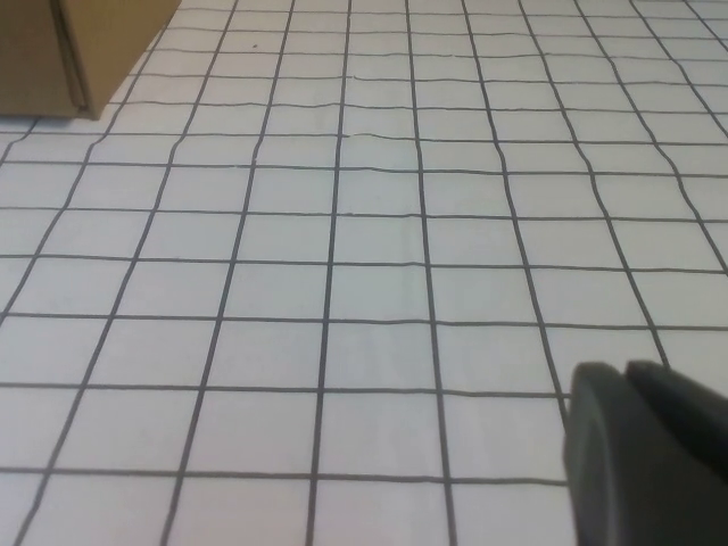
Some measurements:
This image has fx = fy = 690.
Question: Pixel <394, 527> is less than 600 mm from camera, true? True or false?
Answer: true

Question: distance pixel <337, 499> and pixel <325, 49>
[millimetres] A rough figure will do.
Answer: 376 mm

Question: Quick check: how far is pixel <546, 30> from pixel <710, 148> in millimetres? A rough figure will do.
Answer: 188 mm

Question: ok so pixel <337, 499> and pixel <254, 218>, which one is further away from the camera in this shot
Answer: pixel <254, 218>

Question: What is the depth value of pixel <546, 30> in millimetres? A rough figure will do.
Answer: 545 mm

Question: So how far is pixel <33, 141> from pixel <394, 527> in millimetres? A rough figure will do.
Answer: 325 mm

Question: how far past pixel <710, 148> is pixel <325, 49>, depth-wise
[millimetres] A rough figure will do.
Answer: 108 mm

